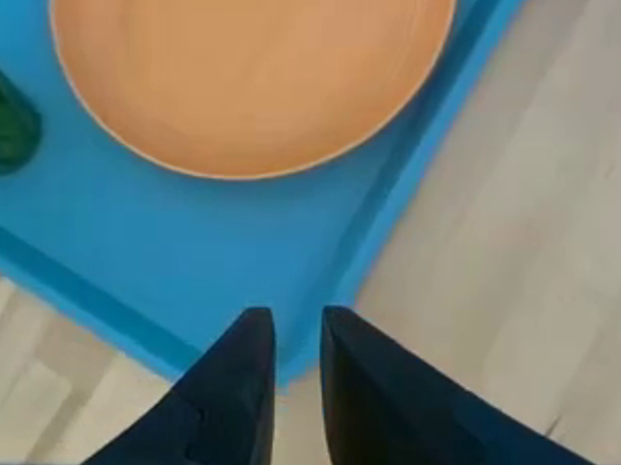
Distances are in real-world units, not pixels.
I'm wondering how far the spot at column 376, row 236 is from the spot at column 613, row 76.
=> About 173 mm.
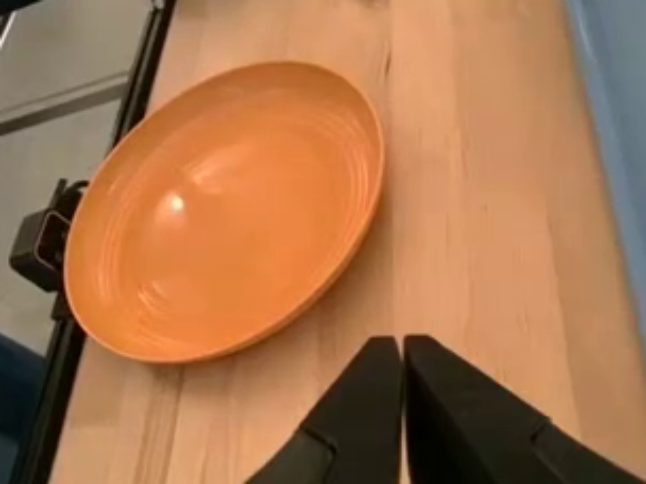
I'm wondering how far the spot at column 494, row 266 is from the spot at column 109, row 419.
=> About 267 mm.
